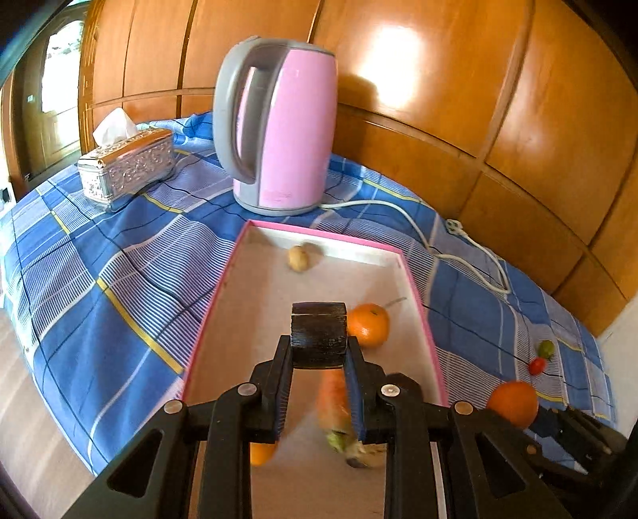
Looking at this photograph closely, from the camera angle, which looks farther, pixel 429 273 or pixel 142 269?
pixel 429 273

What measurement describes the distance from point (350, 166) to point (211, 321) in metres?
0.388

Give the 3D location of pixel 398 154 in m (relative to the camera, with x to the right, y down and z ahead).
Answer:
(0.156, -0.237, 0.409)

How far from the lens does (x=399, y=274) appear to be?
0.269m

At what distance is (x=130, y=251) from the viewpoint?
225mm

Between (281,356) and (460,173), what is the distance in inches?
18.54

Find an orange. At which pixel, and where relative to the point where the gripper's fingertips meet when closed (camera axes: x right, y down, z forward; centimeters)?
(368, 324), offset (4.2, 0.3, 6.3)

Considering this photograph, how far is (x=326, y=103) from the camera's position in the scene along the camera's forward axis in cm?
24.5

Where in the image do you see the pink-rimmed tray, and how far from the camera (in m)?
(414,294), 0.233 m

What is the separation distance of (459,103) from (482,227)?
0.255m

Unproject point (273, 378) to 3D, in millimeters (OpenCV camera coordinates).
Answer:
(-16, 37, 84)

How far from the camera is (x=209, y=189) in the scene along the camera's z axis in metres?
0.352

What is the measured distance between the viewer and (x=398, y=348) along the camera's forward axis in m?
0.214

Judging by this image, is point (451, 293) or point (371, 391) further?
point (451, 293)

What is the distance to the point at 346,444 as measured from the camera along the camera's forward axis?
12.7 centimetres

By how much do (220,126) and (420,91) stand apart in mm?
358

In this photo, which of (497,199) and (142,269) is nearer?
(142,269)

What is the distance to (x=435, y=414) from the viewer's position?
0.218 ft

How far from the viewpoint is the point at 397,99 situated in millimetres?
343
